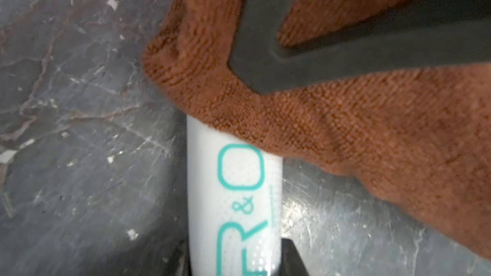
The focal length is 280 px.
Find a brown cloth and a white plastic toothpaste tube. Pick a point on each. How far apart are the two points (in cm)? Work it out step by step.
Brown cloth: pixel (425, 132), depth ≈ 7.6 cm
White plastic toothpaste tube: pixel (233, 173), depth ≈ 8.3 cm
Difference in the image plane ≈ 5.4 cm
Depth difference = 8.3 − 7.6 = 0.7 cm
Straight-line distance = √(difference in the image plane² + depth difference²) = √(5.4² + 0.7²) = 5.4 cm
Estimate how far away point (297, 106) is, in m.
0.082
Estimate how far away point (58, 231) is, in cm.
9.0
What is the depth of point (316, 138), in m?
0.085
